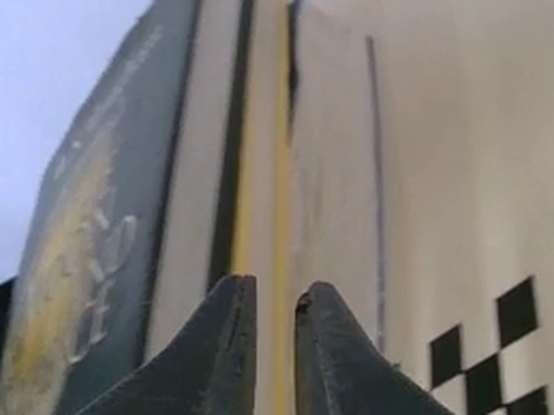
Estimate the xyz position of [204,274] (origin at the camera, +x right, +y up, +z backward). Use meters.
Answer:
(-0.016, -0.015, -0.210)

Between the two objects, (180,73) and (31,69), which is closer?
(180,73)

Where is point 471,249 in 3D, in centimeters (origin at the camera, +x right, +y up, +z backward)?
(4.4, -0.9, -21.0)

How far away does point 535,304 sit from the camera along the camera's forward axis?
0.184 meters

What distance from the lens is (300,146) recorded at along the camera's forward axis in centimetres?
24.9

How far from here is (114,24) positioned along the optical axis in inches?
21.49

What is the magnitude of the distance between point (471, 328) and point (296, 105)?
0.281 ft

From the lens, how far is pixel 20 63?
1.897 ft

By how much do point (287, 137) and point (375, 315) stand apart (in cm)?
5.3

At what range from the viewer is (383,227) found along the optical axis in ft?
0.818

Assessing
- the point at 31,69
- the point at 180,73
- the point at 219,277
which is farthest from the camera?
the point at 31,69

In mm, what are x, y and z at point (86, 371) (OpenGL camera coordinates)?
(-44, -38, -217)

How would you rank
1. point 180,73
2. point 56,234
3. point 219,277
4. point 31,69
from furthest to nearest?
1. point 31,69
2. point 56,234
3. point 180,73
4. point 219,277

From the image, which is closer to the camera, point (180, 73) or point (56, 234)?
point (180, 73)

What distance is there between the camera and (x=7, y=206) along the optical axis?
2.338 feet

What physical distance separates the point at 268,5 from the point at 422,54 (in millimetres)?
46

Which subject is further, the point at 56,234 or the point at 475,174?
the point at 56,234

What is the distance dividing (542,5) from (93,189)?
135 millimetres

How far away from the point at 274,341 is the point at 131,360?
0.034 metres

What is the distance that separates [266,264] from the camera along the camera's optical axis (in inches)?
8.69

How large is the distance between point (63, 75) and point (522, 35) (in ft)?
1.369

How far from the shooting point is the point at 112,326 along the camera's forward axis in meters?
0.212

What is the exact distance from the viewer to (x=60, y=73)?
585 millimetres
